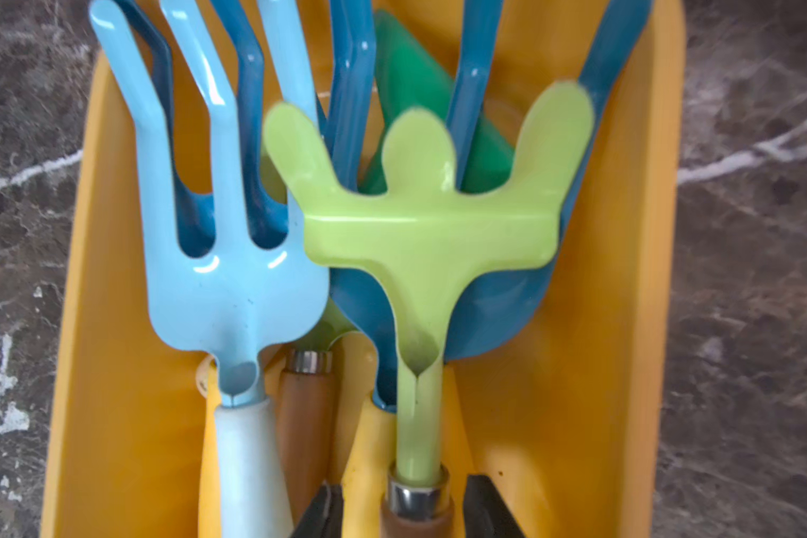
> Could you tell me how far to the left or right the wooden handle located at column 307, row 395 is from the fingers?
Left 1.6 in
